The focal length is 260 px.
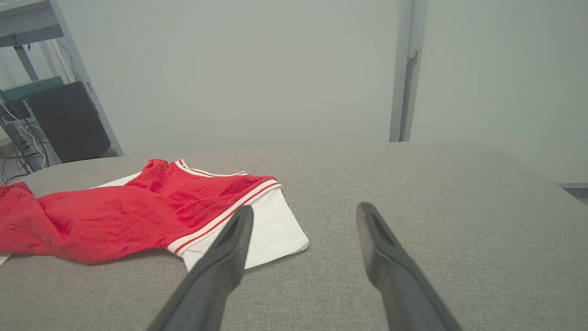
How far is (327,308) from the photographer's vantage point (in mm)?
210

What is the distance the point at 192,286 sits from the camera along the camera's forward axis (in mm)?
66

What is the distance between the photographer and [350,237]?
273 mm

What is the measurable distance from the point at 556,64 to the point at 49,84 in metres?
2.216

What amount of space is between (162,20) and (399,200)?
0.801 metres

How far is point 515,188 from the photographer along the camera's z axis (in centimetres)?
33.6

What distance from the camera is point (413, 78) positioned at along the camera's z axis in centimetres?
73.5

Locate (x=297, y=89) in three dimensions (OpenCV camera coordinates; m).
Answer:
(0.010, -0.225, 0.791)

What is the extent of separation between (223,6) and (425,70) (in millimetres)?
575

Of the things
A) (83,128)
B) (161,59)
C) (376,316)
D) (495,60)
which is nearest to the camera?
(376,316)

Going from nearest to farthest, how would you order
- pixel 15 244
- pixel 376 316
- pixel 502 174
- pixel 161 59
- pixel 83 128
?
pixel 376 316 → pixel 15 244 → pixel 502 174 → pixel 161 59 → pixel 83 128

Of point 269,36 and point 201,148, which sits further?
point 201,148

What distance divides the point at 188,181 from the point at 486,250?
39.9 centimetres

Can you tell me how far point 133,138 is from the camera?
945 millimetres

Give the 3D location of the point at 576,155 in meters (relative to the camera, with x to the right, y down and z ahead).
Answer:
(0.897, -0.035, 0.762)

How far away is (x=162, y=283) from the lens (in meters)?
0.248

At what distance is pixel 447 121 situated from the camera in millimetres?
773

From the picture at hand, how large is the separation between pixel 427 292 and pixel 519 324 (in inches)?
7.97

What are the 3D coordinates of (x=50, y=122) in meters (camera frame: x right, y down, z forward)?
(-1.299, -0.229, 1.397)

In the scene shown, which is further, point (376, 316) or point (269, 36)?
point (269, 36)

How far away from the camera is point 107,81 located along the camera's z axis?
0.861 m

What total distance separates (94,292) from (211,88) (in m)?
0.683
